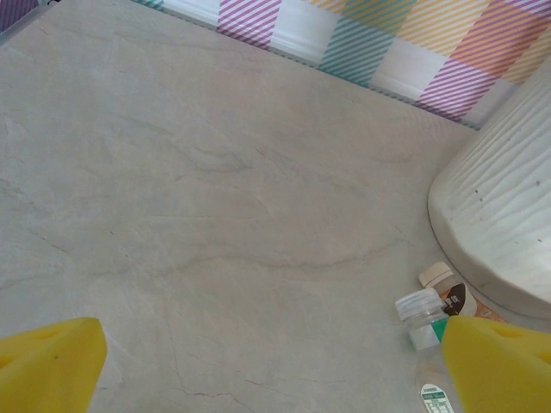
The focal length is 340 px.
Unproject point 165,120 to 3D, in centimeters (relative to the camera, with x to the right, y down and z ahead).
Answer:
(-12.4, -10.2, 39.8)

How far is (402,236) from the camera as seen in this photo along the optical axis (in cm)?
39.6

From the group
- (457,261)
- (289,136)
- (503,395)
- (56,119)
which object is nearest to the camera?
(503,395)

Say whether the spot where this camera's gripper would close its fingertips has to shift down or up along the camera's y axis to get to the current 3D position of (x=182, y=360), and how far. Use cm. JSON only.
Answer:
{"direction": "down", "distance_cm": 8.8}

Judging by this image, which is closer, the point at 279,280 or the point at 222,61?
the point at 279,280

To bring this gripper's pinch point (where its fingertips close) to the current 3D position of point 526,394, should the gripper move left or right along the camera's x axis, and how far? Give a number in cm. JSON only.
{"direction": "right", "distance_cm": 4.9}

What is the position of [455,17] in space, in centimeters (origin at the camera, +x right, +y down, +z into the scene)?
(25.2, -26.0, 45.8)

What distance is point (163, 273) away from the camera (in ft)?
0.992

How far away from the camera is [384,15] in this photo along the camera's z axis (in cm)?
47.2

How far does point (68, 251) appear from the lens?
29.1cm

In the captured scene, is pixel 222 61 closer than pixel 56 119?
No

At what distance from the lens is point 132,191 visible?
33.7cm

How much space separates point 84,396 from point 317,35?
54.1 centimetres

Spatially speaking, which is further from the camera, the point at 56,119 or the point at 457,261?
the point at 457,261

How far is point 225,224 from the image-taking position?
344 mm

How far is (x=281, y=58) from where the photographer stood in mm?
525

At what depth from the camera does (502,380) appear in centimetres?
7.2

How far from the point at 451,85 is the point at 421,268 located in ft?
1.076

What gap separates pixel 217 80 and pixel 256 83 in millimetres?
55

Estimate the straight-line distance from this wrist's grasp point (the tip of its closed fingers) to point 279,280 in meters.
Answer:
0.237

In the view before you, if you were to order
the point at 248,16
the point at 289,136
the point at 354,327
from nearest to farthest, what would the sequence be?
the point at 354,327 → the point at 289,136 → the point at 248,16

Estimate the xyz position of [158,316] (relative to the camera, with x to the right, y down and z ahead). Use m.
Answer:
(-0.094, 0.091, 0.282)

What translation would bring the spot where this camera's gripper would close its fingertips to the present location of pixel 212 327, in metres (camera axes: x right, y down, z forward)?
(-0.051, 0.067, 0.196)

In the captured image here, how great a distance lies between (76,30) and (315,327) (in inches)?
18.65

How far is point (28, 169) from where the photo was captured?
1.053 feet

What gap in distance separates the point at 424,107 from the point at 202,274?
1.567 feet

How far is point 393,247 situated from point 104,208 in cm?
30.7
